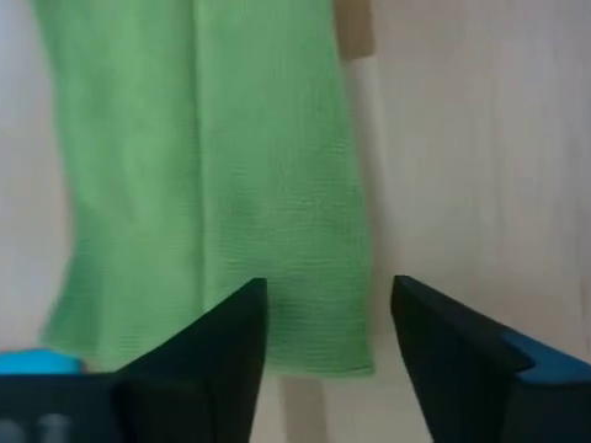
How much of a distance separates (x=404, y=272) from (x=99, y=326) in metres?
0.124

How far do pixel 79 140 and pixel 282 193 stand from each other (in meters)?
0.094

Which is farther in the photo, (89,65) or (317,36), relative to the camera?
(89,65)

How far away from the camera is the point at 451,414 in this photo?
0.075 m

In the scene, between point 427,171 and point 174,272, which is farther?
point 174,272

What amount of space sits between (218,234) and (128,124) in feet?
0.194

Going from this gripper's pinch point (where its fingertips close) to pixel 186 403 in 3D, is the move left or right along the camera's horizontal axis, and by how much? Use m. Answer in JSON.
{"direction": "left", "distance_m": 0.022}

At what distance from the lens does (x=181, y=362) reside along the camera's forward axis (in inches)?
2.41

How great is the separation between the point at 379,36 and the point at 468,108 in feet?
0.115

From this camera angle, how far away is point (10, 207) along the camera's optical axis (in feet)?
0.577

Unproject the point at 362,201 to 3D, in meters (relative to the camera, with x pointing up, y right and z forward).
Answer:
(0.006, 0.021, 0.126)

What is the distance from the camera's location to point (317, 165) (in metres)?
0.129

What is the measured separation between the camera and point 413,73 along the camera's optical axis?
0.391 feet

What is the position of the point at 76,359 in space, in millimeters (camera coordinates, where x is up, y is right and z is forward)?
(-59, -93, 166)

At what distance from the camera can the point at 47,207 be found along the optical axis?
0.170 metres

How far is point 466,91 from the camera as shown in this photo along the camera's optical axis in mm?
114

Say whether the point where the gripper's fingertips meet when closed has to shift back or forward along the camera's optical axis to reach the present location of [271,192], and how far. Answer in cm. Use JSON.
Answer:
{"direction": "forward", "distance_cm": 2.4}

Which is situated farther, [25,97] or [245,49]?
[25,97]

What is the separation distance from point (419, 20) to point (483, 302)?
3.32 inches

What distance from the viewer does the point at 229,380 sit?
0.224ft

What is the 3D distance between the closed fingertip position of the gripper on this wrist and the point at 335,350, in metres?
0.027

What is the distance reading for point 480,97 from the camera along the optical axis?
4.45 inches

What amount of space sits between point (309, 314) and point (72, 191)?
0.373ft

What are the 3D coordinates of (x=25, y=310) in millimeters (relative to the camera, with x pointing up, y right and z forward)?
(-40, -120, 173)

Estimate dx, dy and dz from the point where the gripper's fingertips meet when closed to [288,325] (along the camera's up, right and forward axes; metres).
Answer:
(-0.014, -0.011, 0.021)
